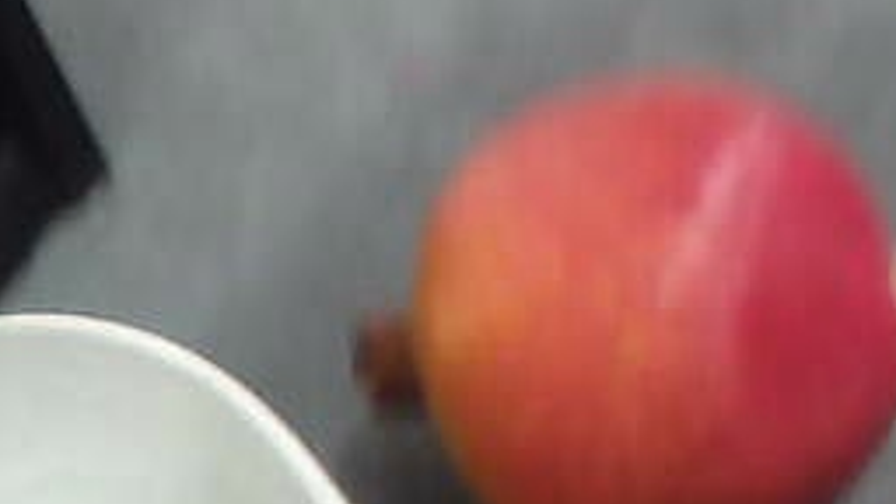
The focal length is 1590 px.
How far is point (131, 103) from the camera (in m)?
0.404
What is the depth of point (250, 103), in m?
0.394
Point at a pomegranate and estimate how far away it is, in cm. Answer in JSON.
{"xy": [656, 341], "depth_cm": 22.3}
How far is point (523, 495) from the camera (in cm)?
23.8
